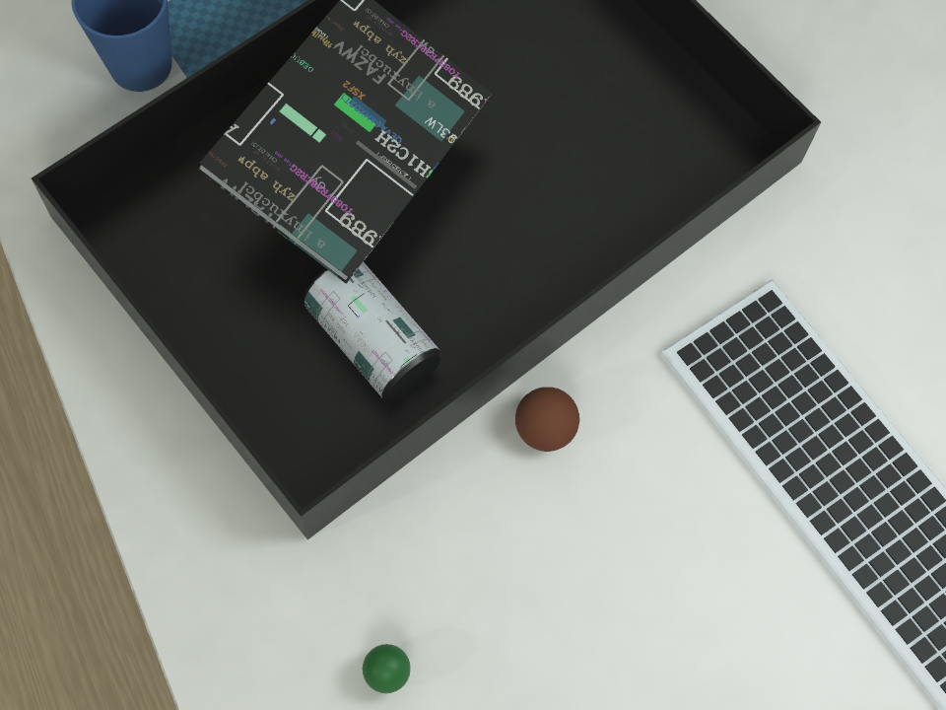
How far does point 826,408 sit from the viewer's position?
128.9 cm

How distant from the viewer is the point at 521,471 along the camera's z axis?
4.183 feet

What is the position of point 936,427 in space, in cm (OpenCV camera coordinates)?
(42.0, 6.6, 130.4)

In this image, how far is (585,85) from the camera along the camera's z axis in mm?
1424

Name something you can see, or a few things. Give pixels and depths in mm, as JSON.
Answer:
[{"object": "book", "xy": [345, 134], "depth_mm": 1284}, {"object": "can", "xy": [372, 331], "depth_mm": 1247}]

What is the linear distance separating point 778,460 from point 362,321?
387 millimetres

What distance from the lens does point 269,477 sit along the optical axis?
1.190 metres

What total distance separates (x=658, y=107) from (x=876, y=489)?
0.428 m

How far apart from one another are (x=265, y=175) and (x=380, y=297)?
0.145 meters

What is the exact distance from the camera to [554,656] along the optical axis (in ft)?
3.986

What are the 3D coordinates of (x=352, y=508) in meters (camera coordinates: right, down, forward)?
(-0.105, 0.134, 1.257)

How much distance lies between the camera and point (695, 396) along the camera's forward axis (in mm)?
1300

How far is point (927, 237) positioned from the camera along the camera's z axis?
1376 millimetres

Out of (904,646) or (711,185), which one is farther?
(711,185)

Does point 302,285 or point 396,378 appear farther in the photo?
point 302,285

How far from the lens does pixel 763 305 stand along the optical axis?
1.326 meters

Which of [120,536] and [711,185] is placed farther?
[711,185]

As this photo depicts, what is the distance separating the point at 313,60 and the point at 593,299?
33.0 centimetres
